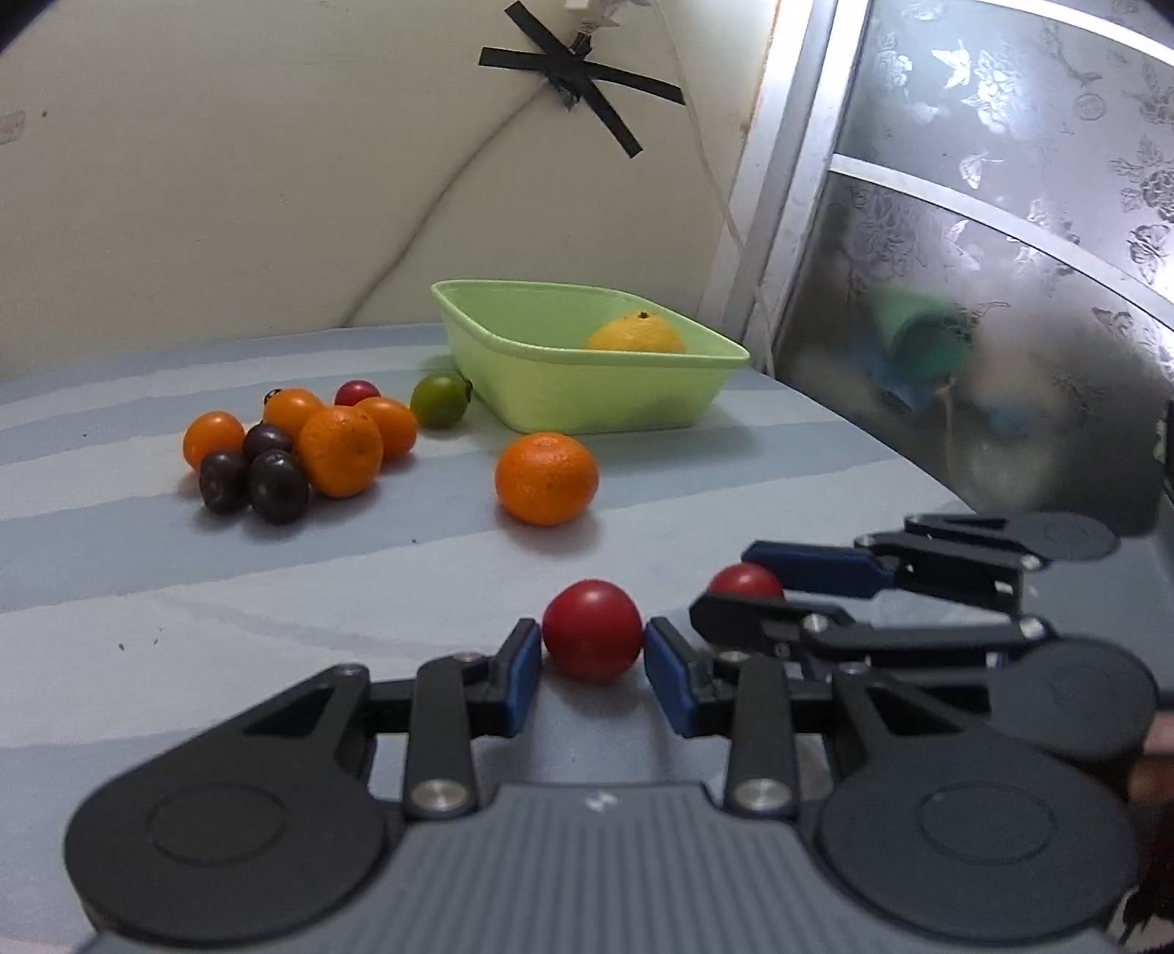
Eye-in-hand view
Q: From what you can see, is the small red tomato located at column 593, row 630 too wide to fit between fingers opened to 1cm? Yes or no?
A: Yes.
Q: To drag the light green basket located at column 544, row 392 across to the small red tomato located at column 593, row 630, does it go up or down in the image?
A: down
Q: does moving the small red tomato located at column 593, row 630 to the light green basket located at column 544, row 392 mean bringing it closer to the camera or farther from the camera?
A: farther
